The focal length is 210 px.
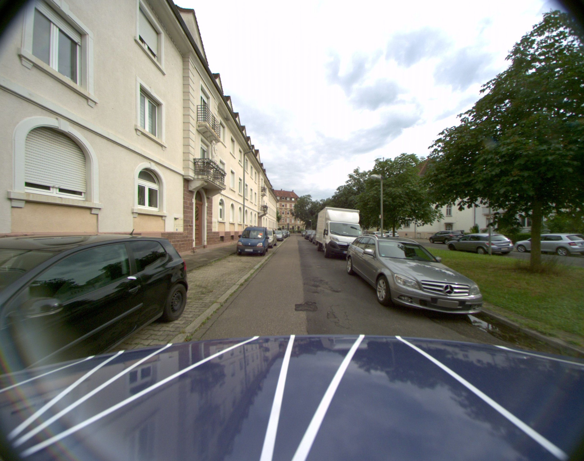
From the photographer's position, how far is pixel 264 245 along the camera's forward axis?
1230 cm

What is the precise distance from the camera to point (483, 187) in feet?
19.5

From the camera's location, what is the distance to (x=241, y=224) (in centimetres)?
2129

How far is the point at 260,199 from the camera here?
3076cm

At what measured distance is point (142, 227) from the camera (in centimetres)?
777

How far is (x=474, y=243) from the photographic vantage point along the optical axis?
1449 centimetres

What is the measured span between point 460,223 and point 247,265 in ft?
141

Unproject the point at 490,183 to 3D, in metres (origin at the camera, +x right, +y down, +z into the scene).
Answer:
(5.15, -1.29, 5.36)

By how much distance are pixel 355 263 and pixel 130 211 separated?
781 cm

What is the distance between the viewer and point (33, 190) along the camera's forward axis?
460cm

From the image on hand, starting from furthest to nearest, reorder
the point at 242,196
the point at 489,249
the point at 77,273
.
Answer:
the point at 242,196 → the point at 489,249 → the point at 77,273

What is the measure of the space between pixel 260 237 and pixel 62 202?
9586 mm

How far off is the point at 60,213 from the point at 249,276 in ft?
17.3

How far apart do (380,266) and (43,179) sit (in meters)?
8.11

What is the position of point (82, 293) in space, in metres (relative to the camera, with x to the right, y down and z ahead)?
(-2.42, 0.69, 2.35)

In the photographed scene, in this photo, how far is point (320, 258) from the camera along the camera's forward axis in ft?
38.9

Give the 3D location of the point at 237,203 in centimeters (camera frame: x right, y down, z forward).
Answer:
(-538, -283, 1992)

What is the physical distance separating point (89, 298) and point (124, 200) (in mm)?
5898

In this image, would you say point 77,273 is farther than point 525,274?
No

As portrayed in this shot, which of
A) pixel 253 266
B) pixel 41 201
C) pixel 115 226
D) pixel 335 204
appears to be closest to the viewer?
pixel 41 201

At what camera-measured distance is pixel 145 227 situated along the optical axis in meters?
7.88

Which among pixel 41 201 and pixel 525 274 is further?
pixel 525 274

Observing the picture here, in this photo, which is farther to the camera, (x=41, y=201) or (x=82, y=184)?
(x=82, y=184)
